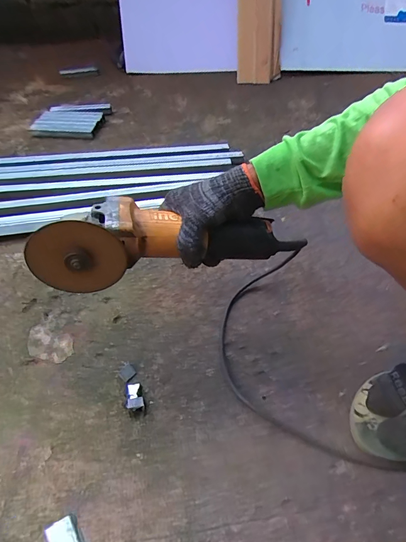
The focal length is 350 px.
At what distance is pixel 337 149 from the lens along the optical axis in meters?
0.38

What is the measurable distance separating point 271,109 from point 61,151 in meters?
0.60

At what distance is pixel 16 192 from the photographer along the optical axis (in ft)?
2.34

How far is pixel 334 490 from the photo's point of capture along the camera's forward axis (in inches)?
15.60

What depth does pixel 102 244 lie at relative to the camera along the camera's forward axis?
0.37 m

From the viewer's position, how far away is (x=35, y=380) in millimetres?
482

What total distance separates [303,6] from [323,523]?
1248 millimetres

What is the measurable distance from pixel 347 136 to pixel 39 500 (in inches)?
20.62

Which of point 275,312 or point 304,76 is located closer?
point 275,312

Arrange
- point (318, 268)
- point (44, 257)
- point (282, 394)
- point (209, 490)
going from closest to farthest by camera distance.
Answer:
point (44, 257), point (209, 490), point (282, 394), point (318, 268)

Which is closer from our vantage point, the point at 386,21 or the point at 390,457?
the point at 390,457

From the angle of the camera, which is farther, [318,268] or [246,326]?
[318,268]

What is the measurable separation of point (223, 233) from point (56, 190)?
1.482ft

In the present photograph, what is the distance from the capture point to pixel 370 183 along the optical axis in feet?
0.68

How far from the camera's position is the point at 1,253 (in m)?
0.63

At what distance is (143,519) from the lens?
0.38 m

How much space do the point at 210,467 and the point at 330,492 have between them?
137mm

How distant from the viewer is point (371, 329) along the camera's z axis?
526 mm

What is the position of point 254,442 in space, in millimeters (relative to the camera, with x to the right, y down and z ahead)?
(63, 209, 428)

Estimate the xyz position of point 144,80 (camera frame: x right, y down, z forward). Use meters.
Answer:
(-0.183, -0.600, 1.106)

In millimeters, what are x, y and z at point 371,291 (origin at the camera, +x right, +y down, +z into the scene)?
(277, 33, 574)

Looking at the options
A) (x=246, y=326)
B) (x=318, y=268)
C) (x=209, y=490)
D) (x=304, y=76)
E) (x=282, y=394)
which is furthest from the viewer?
(x=304, y=76)

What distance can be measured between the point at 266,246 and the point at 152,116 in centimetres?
67.0
